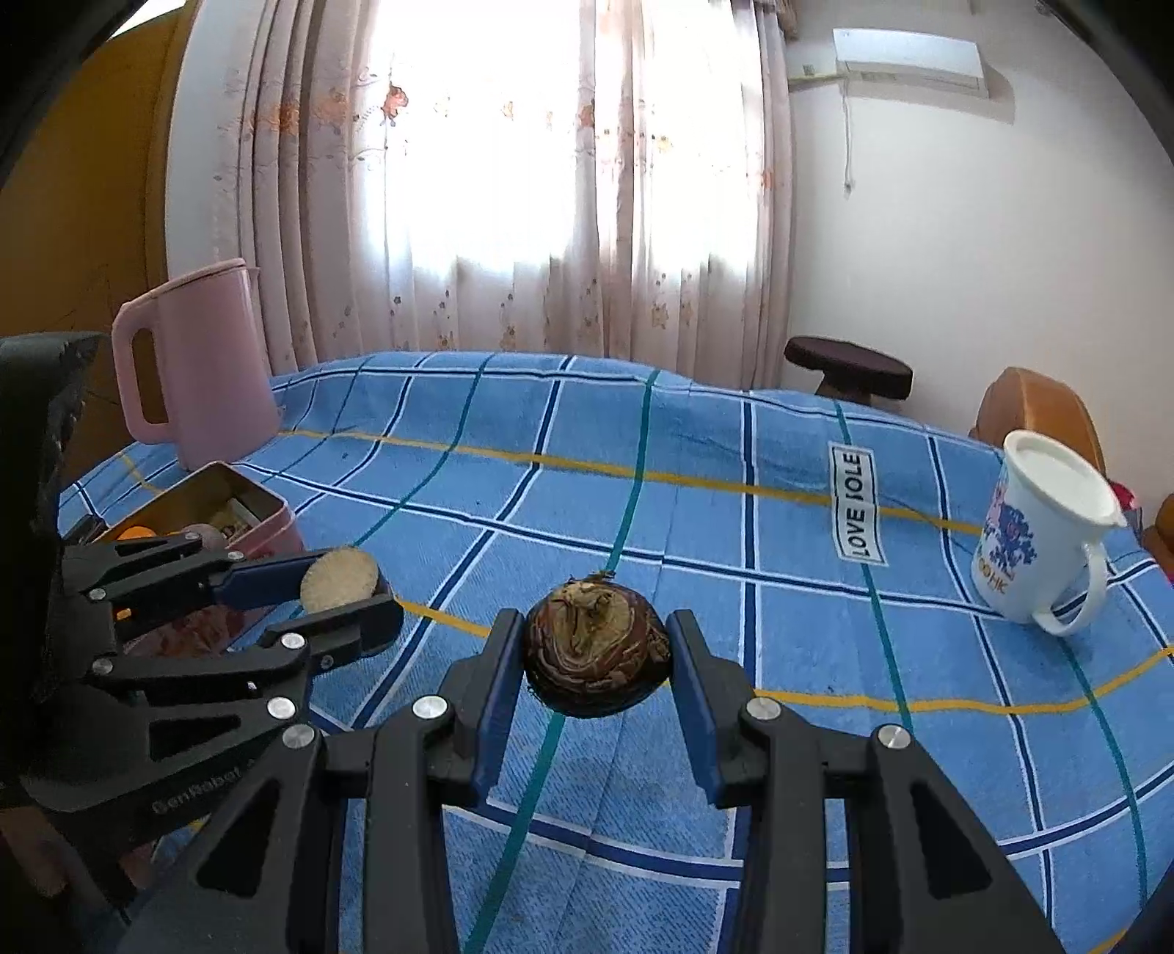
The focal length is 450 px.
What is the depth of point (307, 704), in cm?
9.0
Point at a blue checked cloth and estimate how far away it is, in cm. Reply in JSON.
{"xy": [491, 478], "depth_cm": 31.9}
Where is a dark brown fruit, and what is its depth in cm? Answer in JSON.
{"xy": [596, 654], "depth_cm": 10.1}
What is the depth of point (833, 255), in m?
1.829
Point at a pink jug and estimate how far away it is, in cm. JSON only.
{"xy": [218, 398], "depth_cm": 33.8}
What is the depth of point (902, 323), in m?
1.713
